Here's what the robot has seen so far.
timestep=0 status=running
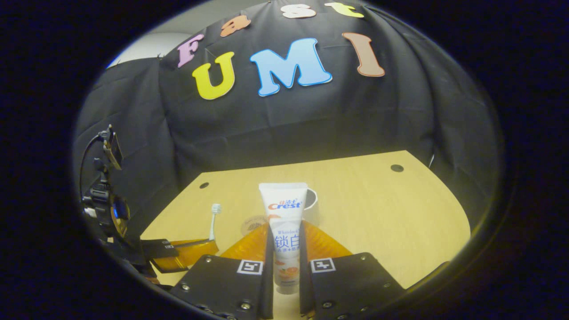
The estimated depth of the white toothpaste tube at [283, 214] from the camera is 5.1 in.
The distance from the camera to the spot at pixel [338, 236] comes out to 10.0 in.
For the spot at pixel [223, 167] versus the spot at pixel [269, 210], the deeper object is the spot at pixel [223, 167].
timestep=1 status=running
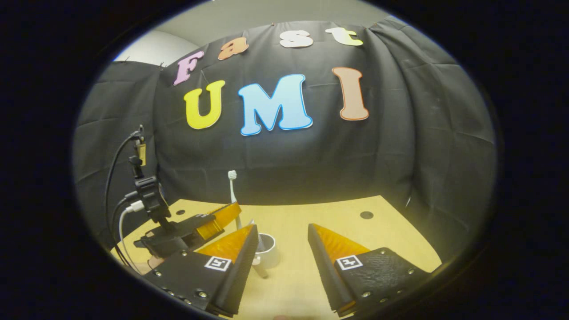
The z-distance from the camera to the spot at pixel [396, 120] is 20.3 in.
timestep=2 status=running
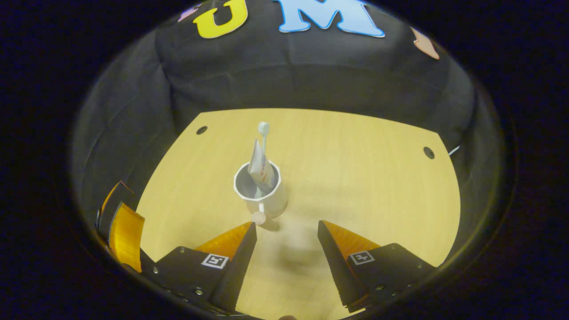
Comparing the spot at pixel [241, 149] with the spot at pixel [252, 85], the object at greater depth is the spot at pixel [252, 85].
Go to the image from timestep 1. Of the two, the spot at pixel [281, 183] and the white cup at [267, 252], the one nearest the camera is the white cup at [267, 252].
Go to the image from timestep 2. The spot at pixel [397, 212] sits 9.1 in from the camera.
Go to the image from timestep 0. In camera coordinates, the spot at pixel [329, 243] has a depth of 3.7 in.
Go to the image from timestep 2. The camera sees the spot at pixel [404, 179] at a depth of 10.5 in.
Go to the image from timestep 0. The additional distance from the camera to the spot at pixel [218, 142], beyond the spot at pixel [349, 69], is 13.2 in.
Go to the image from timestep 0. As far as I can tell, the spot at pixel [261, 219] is 14.0 in from the camera.
